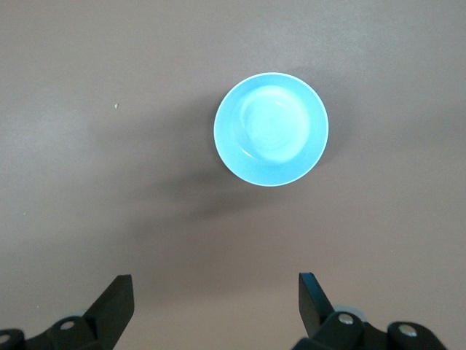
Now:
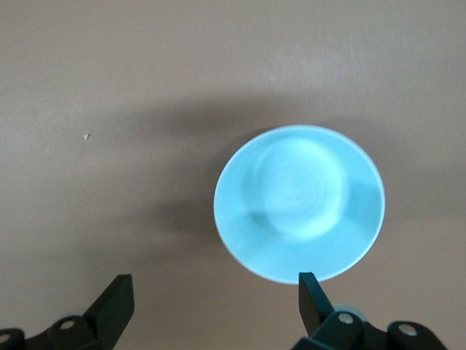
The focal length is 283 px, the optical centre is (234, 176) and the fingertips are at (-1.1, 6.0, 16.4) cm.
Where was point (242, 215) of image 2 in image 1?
[234, 146]
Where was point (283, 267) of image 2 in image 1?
[265, 176]
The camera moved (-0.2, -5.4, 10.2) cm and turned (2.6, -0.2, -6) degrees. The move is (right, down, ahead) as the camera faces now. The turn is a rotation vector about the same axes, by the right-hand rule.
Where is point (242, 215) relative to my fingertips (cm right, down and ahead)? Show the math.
In image 1: (234, 146)
Lens distortion: small
With the camera's turn undone = (234, 146) rotated by (-2.6, 0.2, 6) degrees = (237, 159)
Shift in y = 159 − 215 = -56 px
Pixels from centre = 159 − 176 = -17 px
Depth = (focal length × move down − pixels from centre × move ahead) ÷ shift = (283 × (-5.4) − (-17) × 10.2) ÷ (-56) = (-1528.2 − (-173.4)) ÷ (-56) = -1354.8 ÷ (-56) = 24.2 cm
Right of the camera = (x − centre x) × depth ÷ focal length = (242 − 234) × 24.2 ÷ 283 = 0.7 cm
Down from the camera = (y − centre y) × depth ÷ focal length = (215 − 176) × 24.2 ÷ 283 = 3.3 cm
From the fingertips = (right, down, depth) − fingertips = (0.7, 3.3, 24.2) − (-1.1, 6.0, 16.4) = (1.8, -2.7, 7.8) cm
Is that point where the fingertips would close? no
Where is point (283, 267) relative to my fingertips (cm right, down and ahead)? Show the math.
In image 1: (265, 176)
Lens distortion: small
With the camera's turn undone = (265, 176) rotated by (-2.6, 0.2, 6) degrees = (265, 192)
Shift in y = 192 − 267 = -75 px
Pixels from centre = 192 − 176 = 16 px
Depth = (focal length × move down − pixels from centre × move ahead) ÷ shift = (283 × (-5.4) − 16 × 10.2) ÷ (-75) = (-1528.2 − 163.2) ÷ (-75) = -1691.4 ÷ (-75) = 22.6 cm
Right of the camera = (x − centre x) × depth ÷ focal length = (283 − 234) × 22.6 ÷ 283 = 3.9 cm
Down from the camera = (y − centre y) × depth ÷ focal length = (267 − 176) × 22.6 ÷ 283 = 7.3 cm
From the fingertips = (right, down, depth) − fingertips = (3.9, 7.3, 22.6) − (-1.1, 6.0, 16.4) = (5.0, 1.3, 6.2) cm
Is that point where the fingertips would close? no
